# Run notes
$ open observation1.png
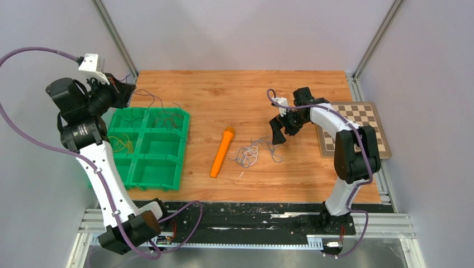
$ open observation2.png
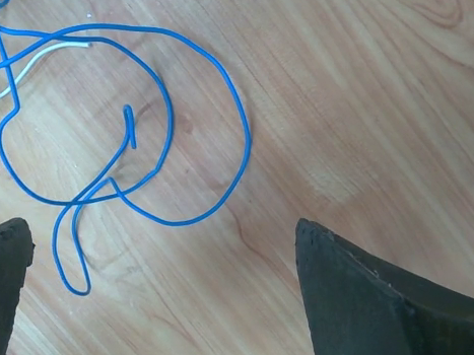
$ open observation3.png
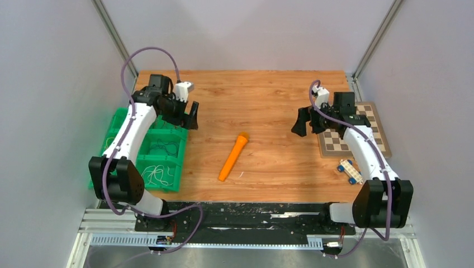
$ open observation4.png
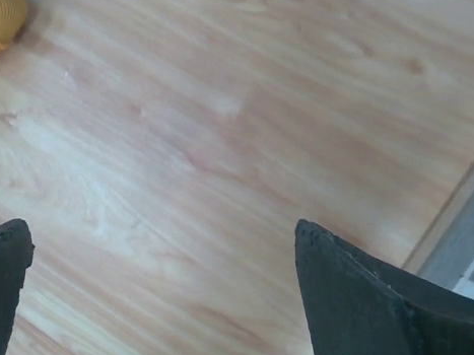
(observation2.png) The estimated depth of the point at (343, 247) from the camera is 11.7 centimetres.
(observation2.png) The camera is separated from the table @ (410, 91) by 17.2 centimetres.
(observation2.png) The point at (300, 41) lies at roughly 17.2 centimetres from the camera.
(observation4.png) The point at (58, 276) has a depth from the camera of 32.3 centimetres.
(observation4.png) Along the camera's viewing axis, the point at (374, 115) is 28.4 centimetres out.
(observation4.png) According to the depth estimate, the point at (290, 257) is 29.6 centimetres from the camera.
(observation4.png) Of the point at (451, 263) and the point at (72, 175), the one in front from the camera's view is the point at (451, 263).
